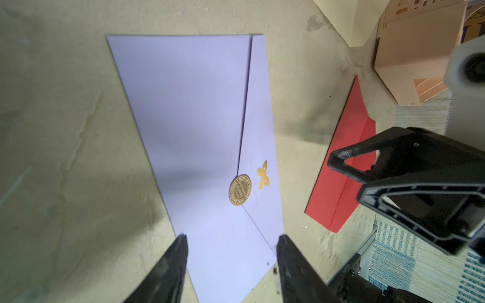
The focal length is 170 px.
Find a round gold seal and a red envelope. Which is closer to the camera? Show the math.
Round gold seal: at (240, 188), depth ≈ 14.6 cm
Red envelope: at (332, 203), depth ≈ 28.6 cm
Compare the depths: 14.6 < 28.6
Answer: round gold seal
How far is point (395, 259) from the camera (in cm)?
54.7
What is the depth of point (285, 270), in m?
0.087
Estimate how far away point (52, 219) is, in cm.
7.6
